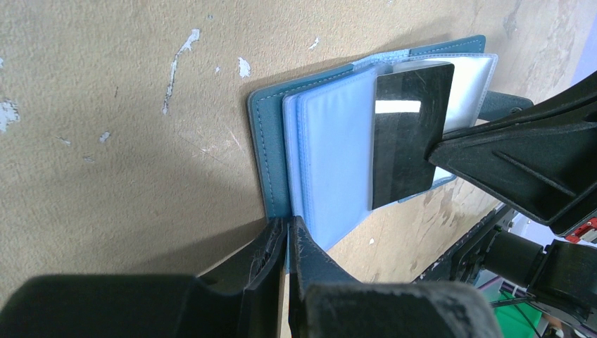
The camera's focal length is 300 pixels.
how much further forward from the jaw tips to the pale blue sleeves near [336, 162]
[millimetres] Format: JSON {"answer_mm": 25}
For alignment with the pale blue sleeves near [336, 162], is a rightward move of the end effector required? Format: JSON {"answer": true}
